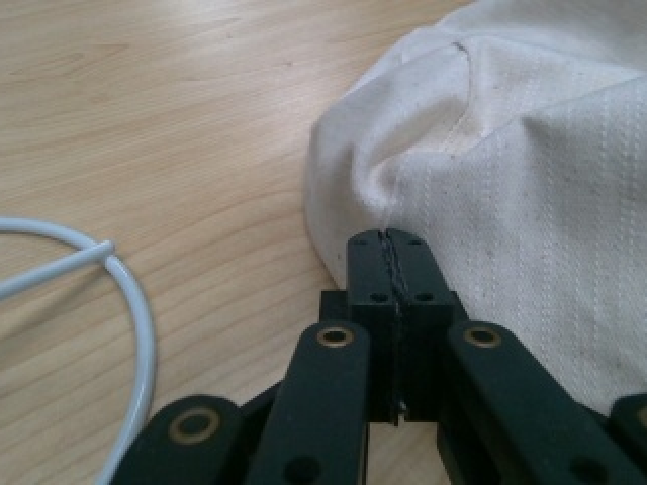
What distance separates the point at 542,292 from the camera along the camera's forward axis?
0.342ft

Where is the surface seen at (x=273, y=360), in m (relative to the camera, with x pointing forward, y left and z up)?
(0.145, 0.016, -0.039)

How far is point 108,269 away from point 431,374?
0.420 ft

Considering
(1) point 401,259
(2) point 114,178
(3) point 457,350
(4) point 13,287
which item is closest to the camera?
(3) point 457,350

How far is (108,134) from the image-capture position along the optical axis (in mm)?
211

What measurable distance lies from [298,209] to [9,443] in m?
0.122

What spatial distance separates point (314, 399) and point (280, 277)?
10.7 cm

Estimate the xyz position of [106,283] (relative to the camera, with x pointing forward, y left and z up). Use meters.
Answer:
(0.160, 0.078, -0.015)

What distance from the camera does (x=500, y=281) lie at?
0.108 metres

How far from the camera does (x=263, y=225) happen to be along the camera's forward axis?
0.591 feet

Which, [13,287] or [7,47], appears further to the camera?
[7,47]

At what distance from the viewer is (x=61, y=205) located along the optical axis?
0.599ft

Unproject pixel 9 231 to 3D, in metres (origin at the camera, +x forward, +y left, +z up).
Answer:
(0.173, 0.121, 0.004)

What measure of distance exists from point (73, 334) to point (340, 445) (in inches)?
5.08

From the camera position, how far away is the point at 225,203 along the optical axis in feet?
0.612

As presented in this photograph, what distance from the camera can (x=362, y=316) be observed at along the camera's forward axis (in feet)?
0.260

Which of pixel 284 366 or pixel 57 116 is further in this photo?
pixel 57 116

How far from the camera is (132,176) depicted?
194 mm

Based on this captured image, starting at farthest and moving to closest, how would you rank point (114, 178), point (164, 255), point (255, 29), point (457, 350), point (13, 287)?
point (255, 29) → point (114, 178) → point (164, 255) → point (13, 287) → point (457, 350)

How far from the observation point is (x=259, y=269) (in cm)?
16.7

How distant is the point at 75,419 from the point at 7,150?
136mm

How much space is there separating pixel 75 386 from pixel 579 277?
0.478 ft

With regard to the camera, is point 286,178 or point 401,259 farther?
point 286,178
